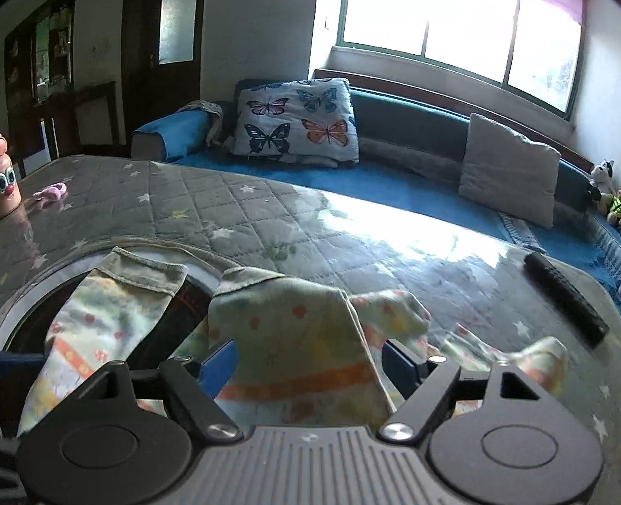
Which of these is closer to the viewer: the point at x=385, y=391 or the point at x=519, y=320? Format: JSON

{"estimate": "point at x=385, y=391"}

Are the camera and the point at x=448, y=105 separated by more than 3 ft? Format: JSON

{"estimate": true}

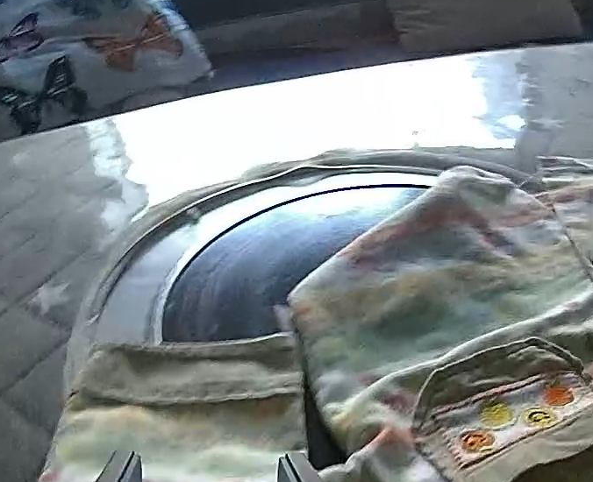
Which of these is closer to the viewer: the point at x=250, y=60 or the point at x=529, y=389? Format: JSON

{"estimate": "point at x=529, y=389"}

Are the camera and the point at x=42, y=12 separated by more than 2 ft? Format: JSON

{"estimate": true}

